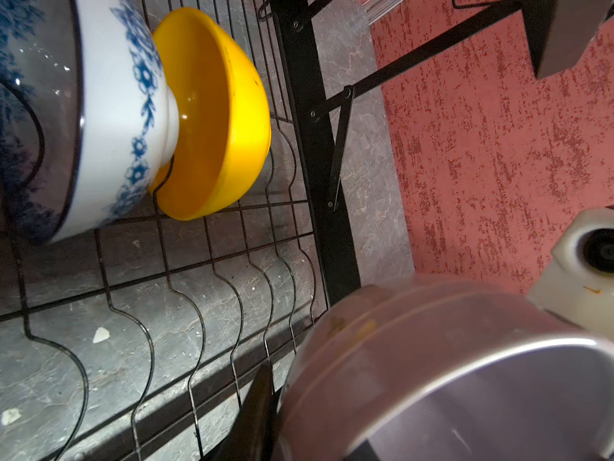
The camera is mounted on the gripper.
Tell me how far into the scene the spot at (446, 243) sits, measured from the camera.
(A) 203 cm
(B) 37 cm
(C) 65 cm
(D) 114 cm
(C) 65 cm
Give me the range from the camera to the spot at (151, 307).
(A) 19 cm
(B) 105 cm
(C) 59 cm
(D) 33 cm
(A) 19 cm
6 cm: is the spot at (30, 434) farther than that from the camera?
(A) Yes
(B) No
(A) Yes
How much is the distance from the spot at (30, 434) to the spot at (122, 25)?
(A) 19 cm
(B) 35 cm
(A) 19 cm
